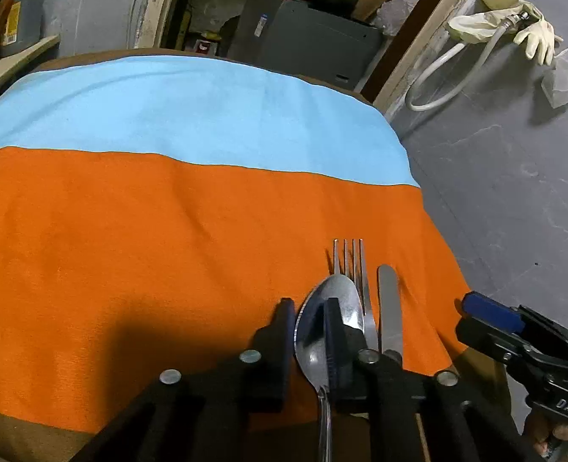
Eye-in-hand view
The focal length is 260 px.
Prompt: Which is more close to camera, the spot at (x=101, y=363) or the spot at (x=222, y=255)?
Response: The spot at (x=101, y=363), by the look of it.

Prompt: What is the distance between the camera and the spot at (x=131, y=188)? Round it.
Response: Approximately 13 cm.

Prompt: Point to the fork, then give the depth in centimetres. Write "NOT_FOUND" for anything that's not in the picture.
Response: (x=357, y=267), 15 cm

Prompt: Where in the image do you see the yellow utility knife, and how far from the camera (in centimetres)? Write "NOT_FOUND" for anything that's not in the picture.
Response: NOT_FOUND

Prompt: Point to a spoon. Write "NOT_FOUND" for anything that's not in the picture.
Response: (x=312, y=338)

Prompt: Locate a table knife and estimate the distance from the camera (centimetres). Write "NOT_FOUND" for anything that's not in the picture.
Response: (x=389, y=306), 15 cm

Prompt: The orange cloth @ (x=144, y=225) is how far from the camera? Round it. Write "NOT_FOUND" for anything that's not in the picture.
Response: 12 cm.

